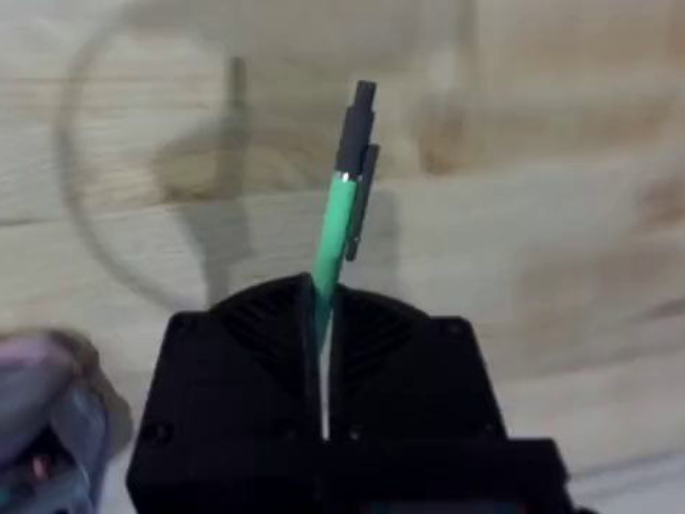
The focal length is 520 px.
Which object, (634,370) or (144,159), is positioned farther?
(634,370)

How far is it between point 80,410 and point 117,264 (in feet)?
0.24

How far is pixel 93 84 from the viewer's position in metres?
0.24

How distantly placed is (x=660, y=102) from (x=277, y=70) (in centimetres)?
22.4

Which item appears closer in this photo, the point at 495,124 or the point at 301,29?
the point at 301,29

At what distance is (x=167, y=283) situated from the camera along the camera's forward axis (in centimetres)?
27.5

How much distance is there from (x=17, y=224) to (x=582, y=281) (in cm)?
32.4

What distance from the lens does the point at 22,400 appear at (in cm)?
22.2

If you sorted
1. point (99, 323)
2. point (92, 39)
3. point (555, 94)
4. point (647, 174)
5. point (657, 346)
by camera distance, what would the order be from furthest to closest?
point (657, 346) > point (647, 174) > point (555, 94) > point (99, 323) > point (92, 39)

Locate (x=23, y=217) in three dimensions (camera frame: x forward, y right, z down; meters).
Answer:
(0.249, -0.157, -0.019)

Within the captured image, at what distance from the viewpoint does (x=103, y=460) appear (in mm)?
262

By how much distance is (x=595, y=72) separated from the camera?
0.30m

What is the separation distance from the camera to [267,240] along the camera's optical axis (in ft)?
0.92

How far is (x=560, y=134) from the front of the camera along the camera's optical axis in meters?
0.30

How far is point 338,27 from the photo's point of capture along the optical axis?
0.26m

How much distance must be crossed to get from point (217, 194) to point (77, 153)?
0.228 feet

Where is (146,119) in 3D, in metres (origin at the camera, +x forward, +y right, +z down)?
(0.250, -0.096, -0.067)

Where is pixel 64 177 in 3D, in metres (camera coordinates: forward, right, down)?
(0.249, -0.136, -0.039)

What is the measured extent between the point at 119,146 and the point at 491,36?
20.0cm

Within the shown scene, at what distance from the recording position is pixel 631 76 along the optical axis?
0.30m

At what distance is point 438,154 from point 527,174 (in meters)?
0.06

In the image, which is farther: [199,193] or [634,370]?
[634,370]

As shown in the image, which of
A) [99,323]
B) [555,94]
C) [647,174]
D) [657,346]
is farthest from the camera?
[657,346]
